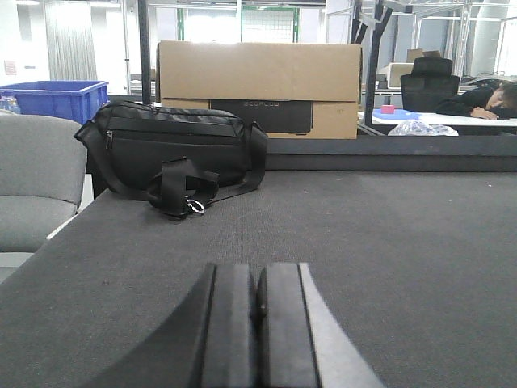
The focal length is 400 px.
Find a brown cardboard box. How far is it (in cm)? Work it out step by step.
Location: (300, 86)
Endpoints: (159, 88), (358, 91)
Span in pixels = sqrt((358 - 159)^2 + (91 - 88)^2) = 199 px
Physical span: about 44.2 cm
Depth = focal length * physical span / span in pixels = 400 * 44.2 / 199 = 88.8 cm
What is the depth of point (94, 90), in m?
1.576
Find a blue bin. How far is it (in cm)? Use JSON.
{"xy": [73, 100], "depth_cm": 137.9}
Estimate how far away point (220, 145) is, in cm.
76.5
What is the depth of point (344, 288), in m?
0.434
